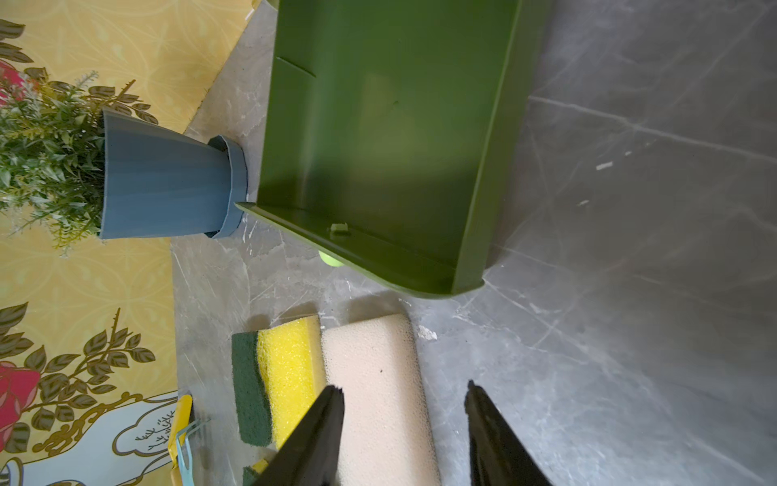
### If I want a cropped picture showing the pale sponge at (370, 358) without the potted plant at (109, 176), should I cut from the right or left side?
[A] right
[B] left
[B] left

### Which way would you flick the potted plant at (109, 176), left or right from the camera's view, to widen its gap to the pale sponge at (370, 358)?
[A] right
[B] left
[B] left

